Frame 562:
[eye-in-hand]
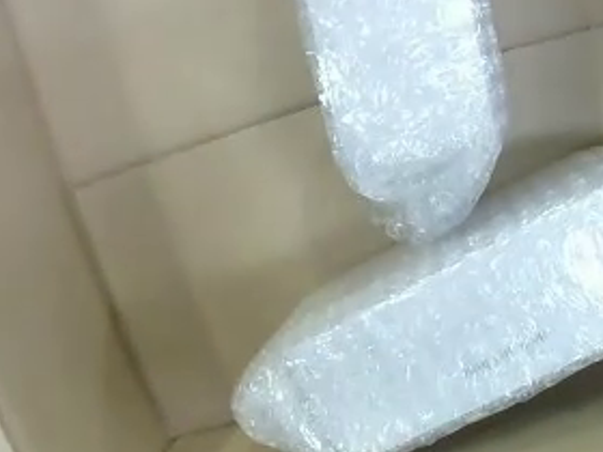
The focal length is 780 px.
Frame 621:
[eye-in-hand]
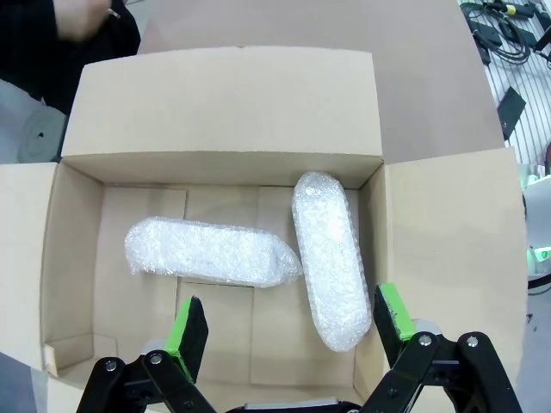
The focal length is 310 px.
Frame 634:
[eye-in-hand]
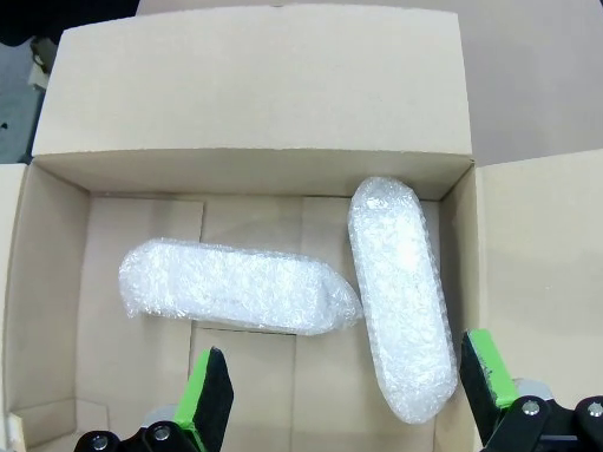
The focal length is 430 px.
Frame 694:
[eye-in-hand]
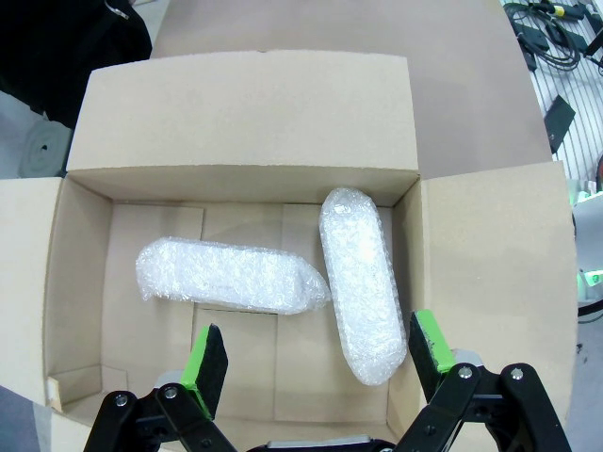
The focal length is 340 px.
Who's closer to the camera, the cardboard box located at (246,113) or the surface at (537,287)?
the surface at (537,287)

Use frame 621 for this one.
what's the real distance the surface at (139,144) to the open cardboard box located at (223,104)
approximately 9.2cm

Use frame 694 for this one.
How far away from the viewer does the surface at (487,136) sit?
approximately 39.7cm

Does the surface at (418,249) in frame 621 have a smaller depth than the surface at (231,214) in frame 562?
yep

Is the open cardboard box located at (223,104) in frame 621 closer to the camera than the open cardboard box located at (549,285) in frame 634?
nope

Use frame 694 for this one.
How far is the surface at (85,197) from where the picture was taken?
approximately 32.7cm

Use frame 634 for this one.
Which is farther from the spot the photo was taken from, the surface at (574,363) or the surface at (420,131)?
the surface at (420,131)

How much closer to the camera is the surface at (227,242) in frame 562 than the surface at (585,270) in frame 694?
14.0cm

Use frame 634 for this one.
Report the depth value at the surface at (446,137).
approximately 27.5cm

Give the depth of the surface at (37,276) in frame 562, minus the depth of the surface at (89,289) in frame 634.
-8.7cm

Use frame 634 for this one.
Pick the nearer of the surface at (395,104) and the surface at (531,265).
the surface at (531,265)

